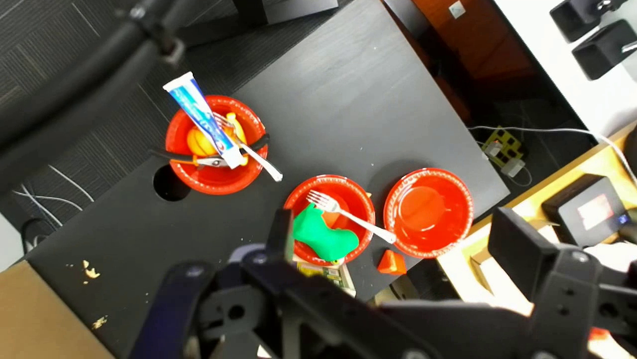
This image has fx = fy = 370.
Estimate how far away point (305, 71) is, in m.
0.69
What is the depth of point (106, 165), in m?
1.39
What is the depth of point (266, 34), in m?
1.37
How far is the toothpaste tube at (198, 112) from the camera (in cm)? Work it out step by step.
True span ≈ 17.3 cm
Endpoints: (176, 78), (233, 168)
Span in pixels = √((233 − 176)² + (168 − 78)²) = 107 px
Distance = focal length × true span ÷ span in pixels = 370 × 17.3 ÷ 107 = 59.8 cm
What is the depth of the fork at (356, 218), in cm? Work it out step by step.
True span ≈ 17.9 cm
Endpoints: (308, 194), (396, 238)
Span in pixels = √((396 − 308)² + (238 − 194)²) = 98 px
Distance = focal length × true span ÷ span in pixels = 370 × 17.9 ÷ 98 = 67.6 cm
